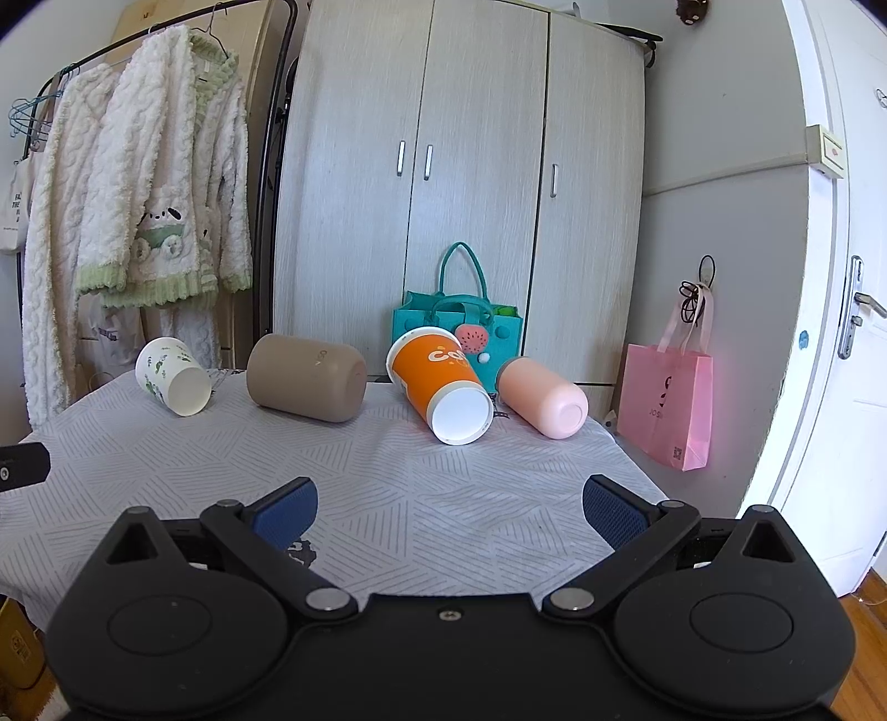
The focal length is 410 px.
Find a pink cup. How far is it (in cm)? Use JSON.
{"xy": [552, 404], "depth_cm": 38.4}
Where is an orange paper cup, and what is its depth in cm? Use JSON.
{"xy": [426, 364], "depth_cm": 39.6}
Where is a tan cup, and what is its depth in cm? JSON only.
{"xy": [315, 379], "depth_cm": 35.0}
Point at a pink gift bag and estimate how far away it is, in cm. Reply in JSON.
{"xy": [666, 384], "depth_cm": 90.4}
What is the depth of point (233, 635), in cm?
4.4
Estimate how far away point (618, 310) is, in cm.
118.8
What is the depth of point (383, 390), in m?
0.476
